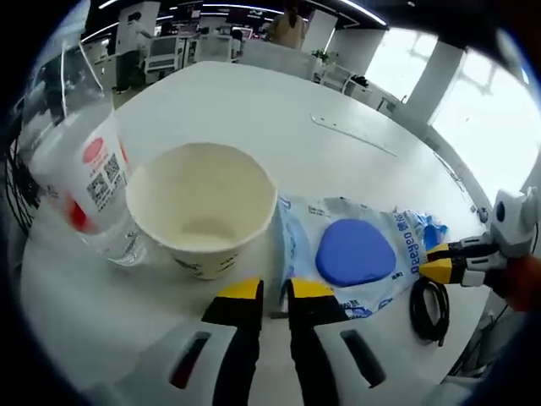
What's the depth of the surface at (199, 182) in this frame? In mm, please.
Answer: About 105 mm.
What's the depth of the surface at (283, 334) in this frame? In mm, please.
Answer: About 110 mm.
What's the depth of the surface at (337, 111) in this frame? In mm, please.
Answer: About 511 mm.
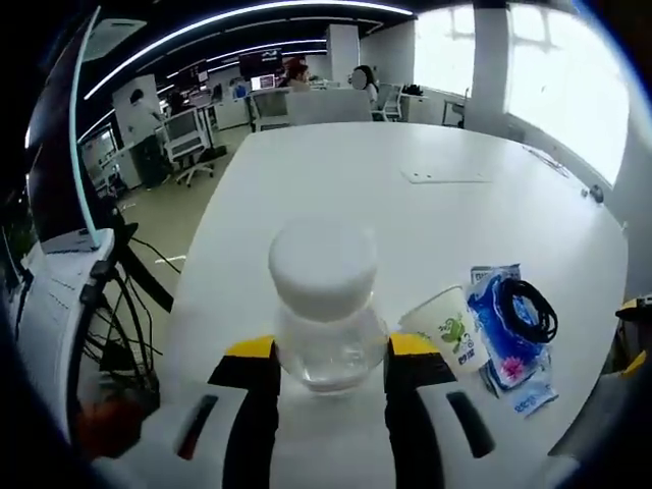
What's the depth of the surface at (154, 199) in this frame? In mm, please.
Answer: About 2194 mm.
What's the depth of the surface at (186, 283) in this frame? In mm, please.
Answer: About 261 mm.
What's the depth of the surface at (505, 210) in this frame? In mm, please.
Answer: About 373 mm.
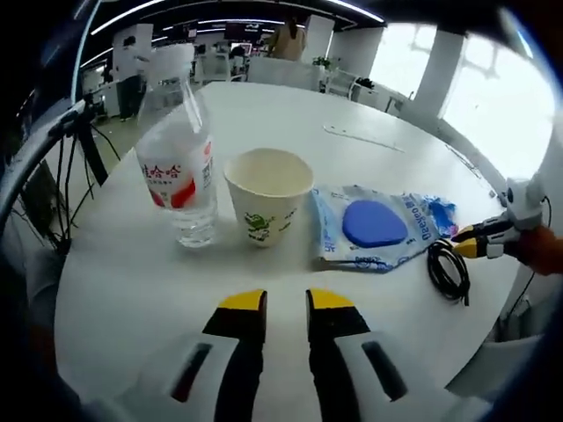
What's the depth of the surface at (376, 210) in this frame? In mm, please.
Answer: About 244 mm.
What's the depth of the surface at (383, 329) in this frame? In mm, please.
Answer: About 144 mm.
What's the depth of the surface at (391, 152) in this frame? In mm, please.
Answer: About 459 mm.
